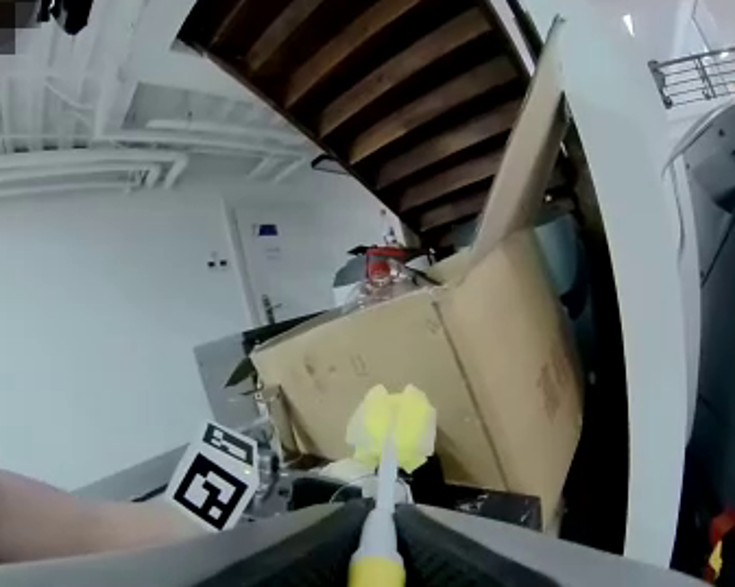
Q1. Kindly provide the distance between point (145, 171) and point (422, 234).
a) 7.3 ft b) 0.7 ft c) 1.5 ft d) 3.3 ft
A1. a

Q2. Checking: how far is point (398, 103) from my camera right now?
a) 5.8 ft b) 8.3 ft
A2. a

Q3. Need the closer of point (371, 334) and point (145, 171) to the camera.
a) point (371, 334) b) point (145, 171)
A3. a

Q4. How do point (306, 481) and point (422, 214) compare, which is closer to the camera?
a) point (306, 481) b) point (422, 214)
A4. a

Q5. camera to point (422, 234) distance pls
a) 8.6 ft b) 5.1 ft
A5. a

